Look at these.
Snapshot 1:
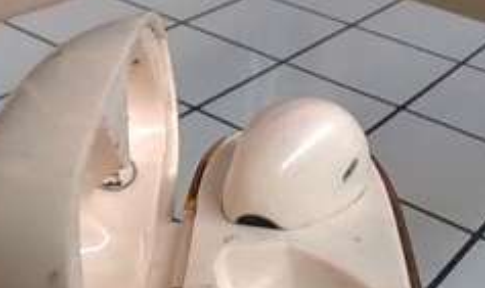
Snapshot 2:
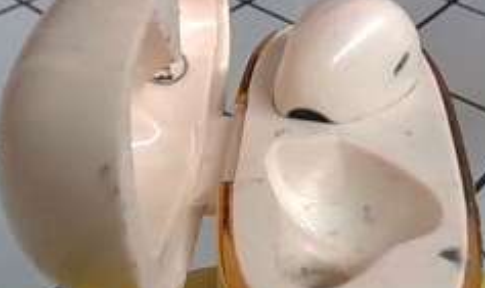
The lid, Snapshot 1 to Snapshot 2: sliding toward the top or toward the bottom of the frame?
toward the top
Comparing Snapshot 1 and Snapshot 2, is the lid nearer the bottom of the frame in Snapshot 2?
no
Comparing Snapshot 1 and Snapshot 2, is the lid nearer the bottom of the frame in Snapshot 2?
no
